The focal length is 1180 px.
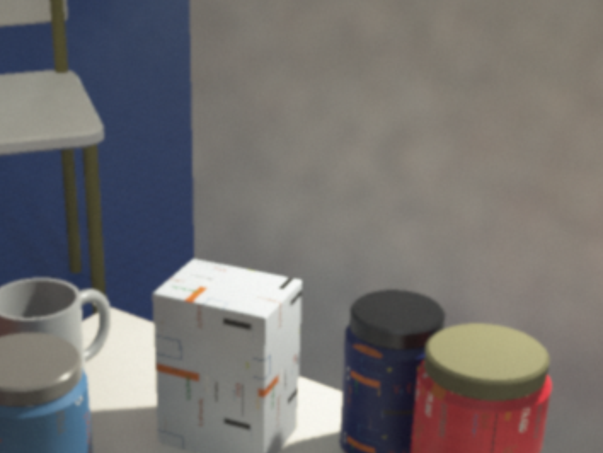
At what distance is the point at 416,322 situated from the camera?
80.0 cm

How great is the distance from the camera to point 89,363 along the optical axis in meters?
0.965

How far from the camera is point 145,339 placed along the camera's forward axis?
1.005 meters

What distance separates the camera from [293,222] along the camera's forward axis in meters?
1.091

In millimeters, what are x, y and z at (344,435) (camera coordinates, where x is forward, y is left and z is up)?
(842, -31, -149)

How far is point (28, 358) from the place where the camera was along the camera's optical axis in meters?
0.784

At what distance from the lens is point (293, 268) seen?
1.108 metres

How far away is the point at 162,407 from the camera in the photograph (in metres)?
0.846

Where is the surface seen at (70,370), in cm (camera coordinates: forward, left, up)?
(77.1, 15.3, -9.5)

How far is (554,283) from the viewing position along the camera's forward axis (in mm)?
963

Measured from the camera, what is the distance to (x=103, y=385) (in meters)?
0.933

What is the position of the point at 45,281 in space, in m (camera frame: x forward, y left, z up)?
(0.907, 0.200, -0.042)
